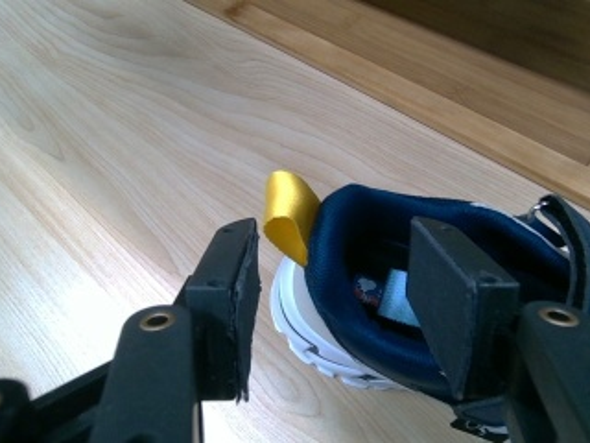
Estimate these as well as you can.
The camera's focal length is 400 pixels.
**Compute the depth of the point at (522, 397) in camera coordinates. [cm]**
Estimated at 6.6 cm.

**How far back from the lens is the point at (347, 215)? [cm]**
Close to 14.2 cm.

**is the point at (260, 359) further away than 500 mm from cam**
No.

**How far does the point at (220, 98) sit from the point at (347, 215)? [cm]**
Looks like 21.0 cm.

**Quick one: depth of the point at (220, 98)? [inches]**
Around 12.4 in.

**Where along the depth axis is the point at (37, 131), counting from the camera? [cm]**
Its depth is about 32.6 cm.

